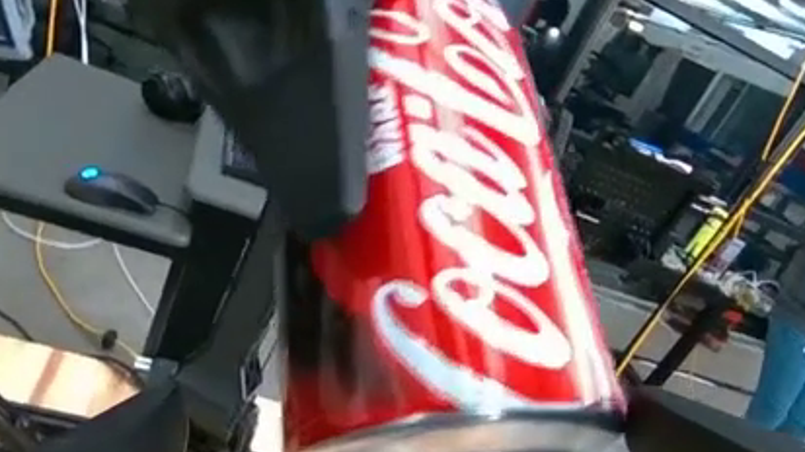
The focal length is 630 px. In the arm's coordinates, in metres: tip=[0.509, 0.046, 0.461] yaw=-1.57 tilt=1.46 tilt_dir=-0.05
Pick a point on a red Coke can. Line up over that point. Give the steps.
Red Coke can: at (459, 242)
Going straight down, the gripper lands at: (424, 406)
Gap right in the picture: about -0.006 m (measured in the arm's xy plane; from this camera angle, the point appears right of the landing spot)
Gap up in the picture: about 0.007 m
Picture right, in the arm's axes = (cos(yaw), sin(yaw)) = (cos(-1.57), sin(-1.57)) = (0.001, -1.000)
Picture up, in the arm's axes = (-sin(yaw), cos(yaw)) = (1.000, 0.001)
Move = gap right * picture right + gap up * picture up = -0.006 * (0.001, -1.000) + 0.007 * (1.000, 0.001) = (0.007, 0.006) m
Goal = tip + move = (0.509, 0.046) + (0.007, 0.006) = (0.516, 0.052) m
Length of the move = sqrt(0.007^2 + 0.006^2) = 0.009 m
Lined up already (within 0.02 m)? 0.009 < 0.02, so yes
